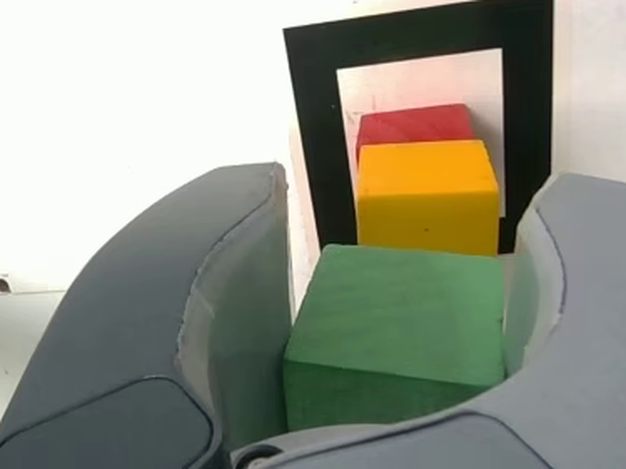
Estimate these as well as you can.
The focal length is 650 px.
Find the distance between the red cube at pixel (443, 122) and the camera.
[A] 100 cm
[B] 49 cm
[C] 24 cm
[C] 24 cm
